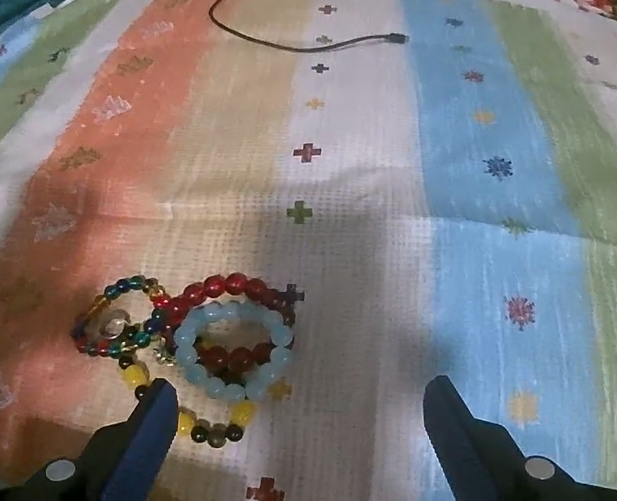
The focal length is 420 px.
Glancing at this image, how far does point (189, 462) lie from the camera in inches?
7.71

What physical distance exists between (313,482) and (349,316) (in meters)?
0.094

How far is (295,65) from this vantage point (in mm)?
363

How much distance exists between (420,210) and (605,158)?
0.203 m

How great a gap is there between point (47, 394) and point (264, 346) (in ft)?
0.464

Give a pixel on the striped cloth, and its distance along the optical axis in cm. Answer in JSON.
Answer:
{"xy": [480, 219], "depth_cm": 26.2}

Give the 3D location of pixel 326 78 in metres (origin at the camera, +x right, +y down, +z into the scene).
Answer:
(0.016, -0.152, 0.349)

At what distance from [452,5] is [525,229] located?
339mm

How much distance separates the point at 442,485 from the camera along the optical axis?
18.3 centimetres

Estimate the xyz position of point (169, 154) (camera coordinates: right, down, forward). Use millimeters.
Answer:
(-107, -76, 310)

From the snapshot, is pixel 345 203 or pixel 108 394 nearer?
pixel 108 394

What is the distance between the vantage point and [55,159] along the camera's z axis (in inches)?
12.39

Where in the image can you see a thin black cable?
[301, 50]

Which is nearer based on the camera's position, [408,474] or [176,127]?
[408,474]

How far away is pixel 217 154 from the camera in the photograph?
30.7 cm

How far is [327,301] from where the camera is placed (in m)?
0.241

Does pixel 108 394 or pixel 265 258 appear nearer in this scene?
pixel 108 394

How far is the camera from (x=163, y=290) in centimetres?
25.1

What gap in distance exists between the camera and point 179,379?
22.1 cm
